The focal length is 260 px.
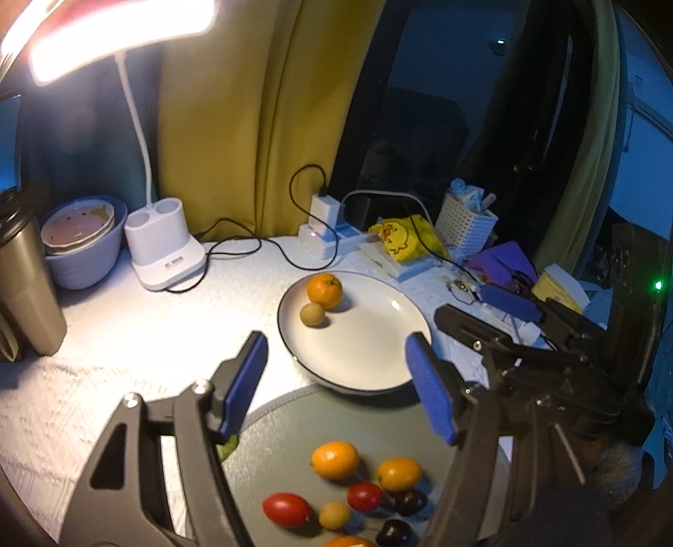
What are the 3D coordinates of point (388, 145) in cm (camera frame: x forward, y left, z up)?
(53.2, -12.2, 28.9)

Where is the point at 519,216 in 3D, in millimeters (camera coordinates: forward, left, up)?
(845, -758, 230)

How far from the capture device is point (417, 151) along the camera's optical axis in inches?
22.55

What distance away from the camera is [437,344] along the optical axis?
309 millimetres

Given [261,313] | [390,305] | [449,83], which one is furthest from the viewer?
[449,83]

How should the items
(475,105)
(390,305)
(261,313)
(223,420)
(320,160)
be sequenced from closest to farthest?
(223,420) < (261,313) < (390,305) < (320,160) < (475,105)

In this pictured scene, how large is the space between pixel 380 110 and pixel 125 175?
0.46 metres

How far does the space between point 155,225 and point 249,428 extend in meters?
0.26

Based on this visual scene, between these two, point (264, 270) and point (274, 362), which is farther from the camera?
point (264, 270)

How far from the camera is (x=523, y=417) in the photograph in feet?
0.19

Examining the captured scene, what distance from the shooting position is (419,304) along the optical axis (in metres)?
0.37

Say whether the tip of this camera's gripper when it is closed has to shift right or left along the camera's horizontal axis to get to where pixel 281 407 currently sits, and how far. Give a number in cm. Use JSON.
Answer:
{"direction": "left", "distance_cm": 4.8}

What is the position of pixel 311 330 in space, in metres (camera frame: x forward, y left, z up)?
(0.281, 0.026, -0.065)

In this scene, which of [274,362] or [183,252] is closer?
[274,362]

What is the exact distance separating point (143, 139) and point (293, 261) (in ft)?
0.89

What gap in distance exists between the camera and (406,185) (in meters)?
0.67

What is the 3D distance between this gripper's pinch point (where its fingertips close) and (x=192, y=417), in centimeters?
8.5

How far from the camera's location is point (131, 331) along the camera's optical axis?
0.21 metres

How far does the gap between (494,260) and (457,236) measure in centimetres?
9.4

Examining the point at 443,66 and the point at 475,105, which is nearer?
the point at 443,66

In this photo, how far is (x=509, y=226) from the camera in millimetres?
882

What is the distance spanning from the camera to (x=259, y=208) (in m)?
0.39

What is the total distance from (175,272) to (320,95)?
0.958 feet

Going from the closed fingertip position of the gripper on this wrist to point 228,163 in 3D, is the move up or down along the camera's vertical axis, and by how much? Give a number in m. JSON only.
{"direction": "up", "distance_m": 0.179}

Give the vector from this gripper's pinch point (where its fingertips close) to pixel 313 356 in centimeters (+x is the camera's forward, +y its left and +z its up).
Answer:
(12.4, 2.1, -5.2)

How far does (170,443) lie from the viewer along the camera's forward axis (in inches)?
5.69

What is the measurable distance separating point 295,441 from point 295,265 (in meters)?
0.25
